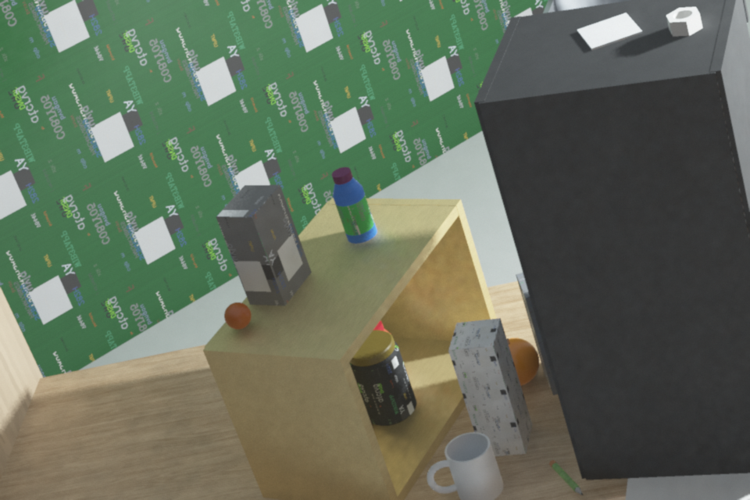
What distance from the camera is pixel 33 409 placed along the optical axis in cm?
306.1

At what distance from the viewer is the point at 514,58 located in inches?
88.15

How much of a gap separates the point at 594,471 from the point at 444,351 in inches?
17.28

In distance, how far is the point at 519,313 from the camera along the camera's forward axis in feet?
9.445

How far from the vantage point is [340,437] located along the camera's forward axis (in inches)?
97.75

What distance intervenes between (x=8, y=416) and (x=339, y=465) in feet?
2.456

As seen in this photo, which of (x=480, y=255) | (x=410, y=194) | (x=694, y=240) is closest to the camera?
(x=694, y=240)

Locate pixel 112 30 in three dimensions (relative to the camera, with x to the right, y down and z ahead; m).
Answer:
(-0.679, -0.566, 4.431)

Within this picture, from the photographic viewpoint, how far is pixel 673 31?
2.158 meters

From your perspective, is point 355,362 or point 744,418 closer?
point 744,418

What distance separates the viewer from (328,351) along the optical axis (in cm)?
241.1

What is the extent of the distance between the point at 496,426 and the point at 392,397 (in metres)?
0.193

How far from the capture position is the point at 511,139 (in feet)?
7.140

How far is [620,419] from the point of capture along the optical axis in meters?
2.386

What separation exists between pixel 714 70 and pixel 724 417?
0.531 metres

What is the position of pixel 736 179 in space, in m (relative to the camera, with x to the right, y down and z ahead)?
(0.447, -0.088, 2.123)

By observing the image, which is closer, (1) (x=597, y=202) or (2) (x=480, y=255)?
(1) (x=597, y=202)

